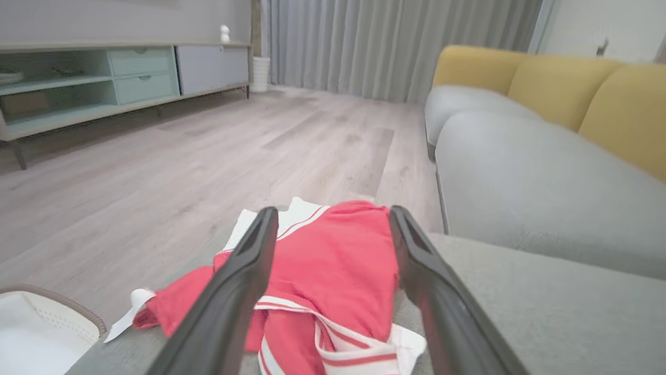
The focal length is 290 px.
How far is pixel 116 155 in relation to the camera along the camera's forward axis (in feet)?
4.657

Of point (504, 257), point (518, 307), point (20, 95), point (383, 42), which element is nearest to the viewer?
point (518, 307)

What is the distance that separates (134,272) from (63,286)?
169 mm

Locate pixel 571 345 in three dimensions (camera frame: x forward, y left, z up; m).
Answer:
(0.242, -0.213, -0.141)

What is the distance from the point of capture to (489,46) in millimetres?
3107

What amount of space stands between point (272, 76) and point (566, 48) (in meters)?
3.162

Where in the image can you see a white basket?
(23,331)

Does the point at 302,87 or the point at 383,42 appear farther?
the point at 302,87

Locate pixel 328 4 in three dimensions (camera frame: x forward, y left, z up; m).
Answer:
(3.339, 0.046, 2.150)

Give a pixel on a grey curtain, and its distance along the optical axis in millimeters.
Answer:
[366,21], 3301 millimeters

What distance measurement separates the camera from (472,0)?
2.986 meters

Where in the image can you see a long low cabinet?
[75, 80]

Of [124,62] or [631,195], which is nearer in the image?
[631,195]

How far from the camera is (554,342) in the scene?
9.63 inches

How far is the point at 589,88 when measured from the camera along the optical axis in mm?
1328

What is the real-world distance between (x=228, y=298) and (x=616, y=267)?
679 millimetres

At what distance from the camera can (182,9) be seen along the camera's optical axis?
2.223 meters

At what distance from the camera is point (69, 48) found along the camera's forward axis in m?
1.298

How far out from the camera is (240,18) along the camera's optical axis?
295.2 centimetres

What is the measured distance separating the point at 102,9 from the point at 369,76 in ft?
8.673
